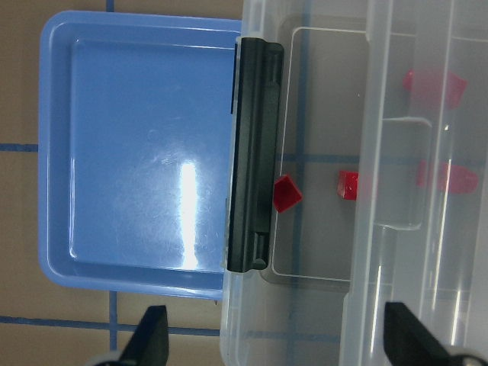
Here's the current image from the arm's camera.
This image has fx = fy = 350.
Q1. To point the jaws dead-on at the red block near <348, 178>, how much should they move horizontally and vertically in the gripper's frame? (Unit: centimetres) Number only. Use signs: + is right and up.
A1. (9.9, 3.7)

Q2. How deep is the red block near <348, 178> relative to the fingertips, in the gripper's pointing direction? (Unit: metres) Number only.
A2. 0.240

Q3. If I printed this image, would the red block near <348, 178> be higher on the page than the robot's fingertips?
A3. yes

